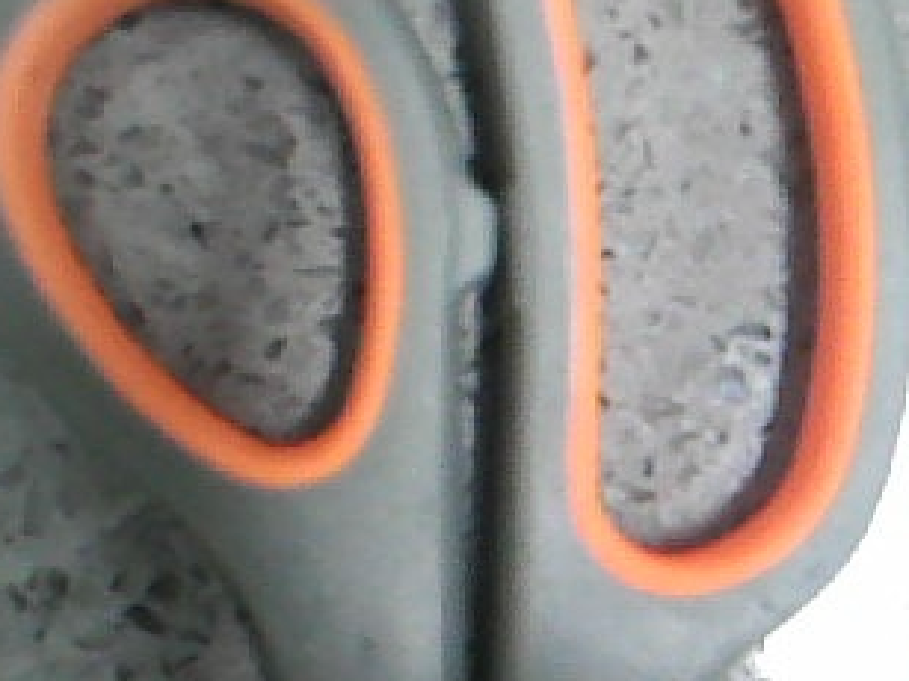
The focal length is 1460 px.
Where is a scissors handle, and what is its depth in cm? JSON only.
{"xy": [617, 632], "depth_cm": 11.5}
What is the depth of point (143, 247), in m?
0.13
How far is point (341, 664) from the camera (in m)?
0.11
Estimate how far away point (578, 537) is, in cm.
11.4
